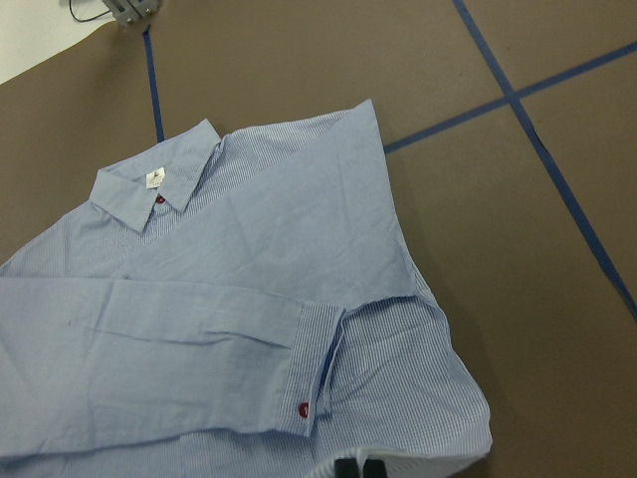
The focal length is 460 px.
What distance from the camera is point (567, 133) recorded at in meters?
0.433

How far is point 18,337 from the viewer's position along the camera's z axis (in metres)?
0.544

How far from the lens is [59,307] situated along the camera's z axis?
54.0cm

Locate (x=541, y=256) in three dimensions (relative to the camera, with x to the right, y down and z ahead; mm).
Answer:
(194, 17, 402)

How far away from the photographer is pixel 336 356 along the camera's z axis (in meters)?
0.418

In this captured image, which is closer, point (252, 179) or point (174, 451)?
point (174, 451)

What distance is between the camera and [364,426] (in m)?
0.393

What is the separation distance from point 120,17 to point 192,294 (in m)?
0.457

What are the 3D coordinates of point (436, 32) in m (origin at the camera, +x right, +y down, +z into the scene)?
(0.132, -0.232, 0.521)

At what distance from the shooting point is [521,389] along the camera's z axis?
371 mm

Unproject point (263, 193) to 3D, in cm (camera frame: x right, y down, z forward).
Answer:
(-6.2, -4.8, 50.3)

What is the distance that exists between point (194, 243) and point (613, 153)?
1.385 feet

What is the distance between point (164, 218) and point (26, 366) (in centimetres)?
23.0

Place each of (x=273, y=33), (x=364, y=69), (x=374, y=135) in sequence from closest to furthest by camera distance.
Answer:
(x=374, y=135) < (x=364, y=69) < (x=273, y=33)

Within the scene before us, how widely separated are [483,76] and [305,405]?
1.233ft

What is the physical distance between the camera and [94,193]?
0.590 metres

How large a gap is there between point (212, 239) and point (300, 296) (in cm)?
12.0

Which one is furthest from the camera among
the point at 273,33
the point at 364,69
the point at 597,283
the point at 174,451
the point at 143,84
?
the point at 143,84

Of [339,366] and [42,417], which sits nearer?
[339,366]

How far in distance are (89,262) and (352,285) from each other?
33.1 cm

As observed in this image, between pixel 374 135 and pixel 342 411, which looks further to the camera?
pixel 374 135

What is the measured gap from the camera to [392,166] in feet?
1.574

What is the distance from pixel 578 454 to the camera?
345 mm
